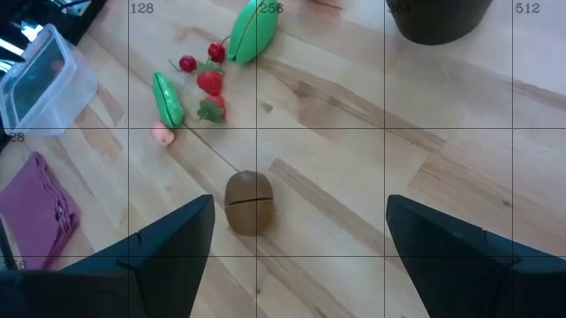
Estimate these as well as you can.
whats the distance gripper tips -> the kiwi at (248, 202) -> 0.170m.
